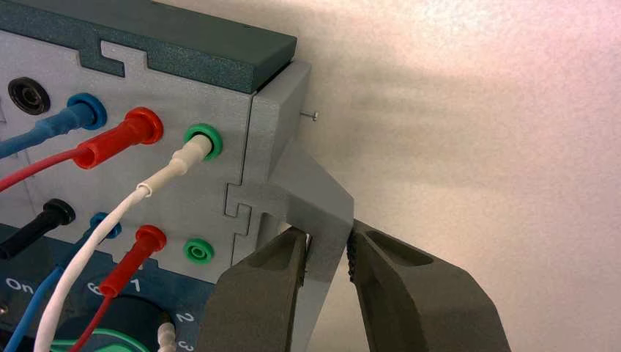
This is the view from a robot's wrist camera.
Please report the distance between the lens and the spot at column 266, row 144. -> Depth: 11.9 cm.
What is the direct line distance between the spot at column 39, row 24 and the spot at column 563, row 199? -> Looks like 28.3 cm.
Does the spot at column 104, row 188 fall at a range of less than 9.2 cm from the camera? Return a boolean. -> False
